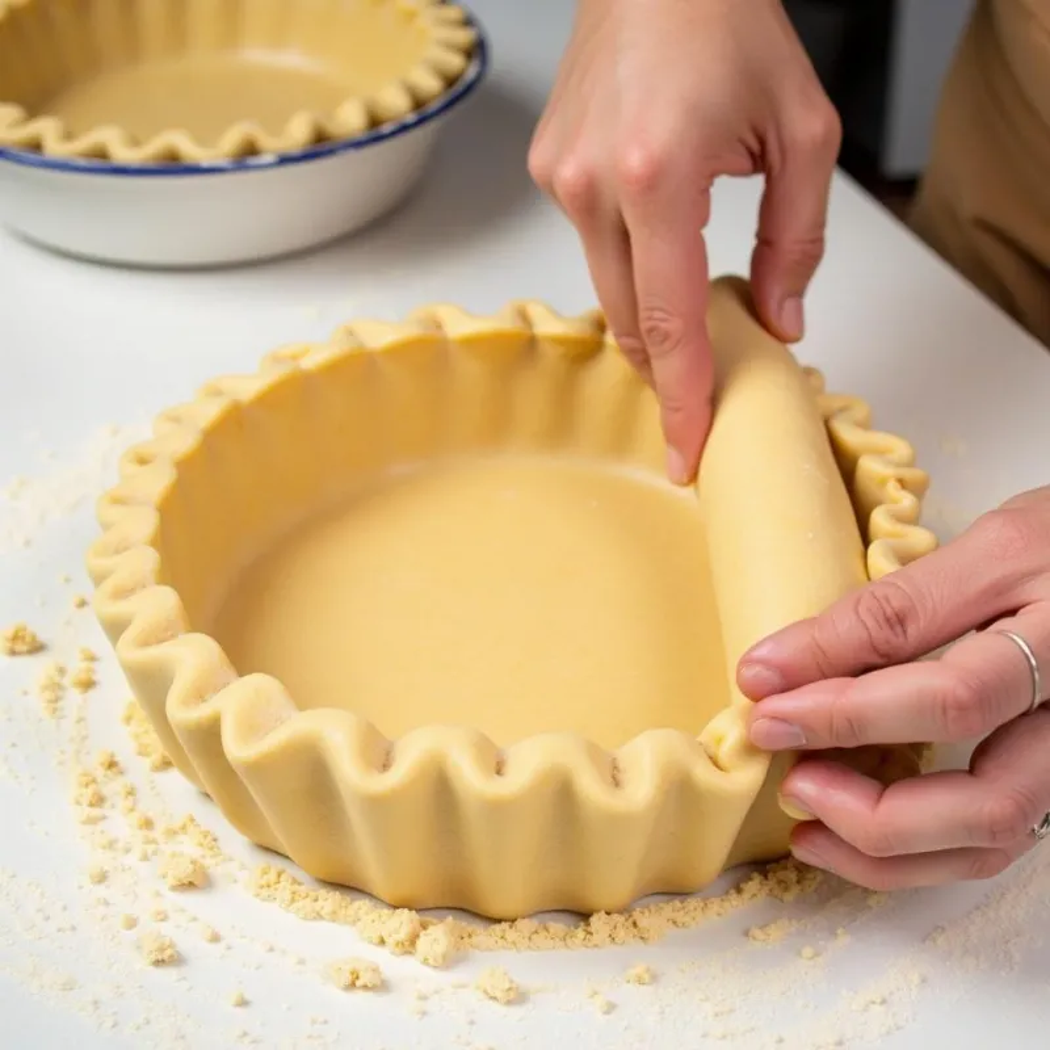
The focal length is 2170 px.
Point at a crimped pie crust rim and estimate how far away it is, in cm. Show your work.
Position in the image: (423, 748)
Opposite edges: (95, 604), (935, 545)
Apparent size = √((935 - 95)² + (604 - 545)²) = 842 px
True size ≈ 24.0 cm
Depth = focal length · true size / apparent size = 2170 · 24.0 / 842 = 61.9 cm
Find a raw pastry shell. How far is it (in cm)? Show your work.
Position in the image: (462, 777)
Opposite edges: (134, 679), (935, 541)
Apparent size = √((935 - 134)² + (679 - 541)²) = 813 px
True size ≈ 22.7 cm
Depth = focal length · true size / apparent size = 2170 · 22.7 / 813 = 60.6 cm
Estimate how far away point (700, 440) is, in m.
0.711
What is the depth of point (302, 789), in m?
0.597
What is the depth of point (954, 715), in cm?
56.4
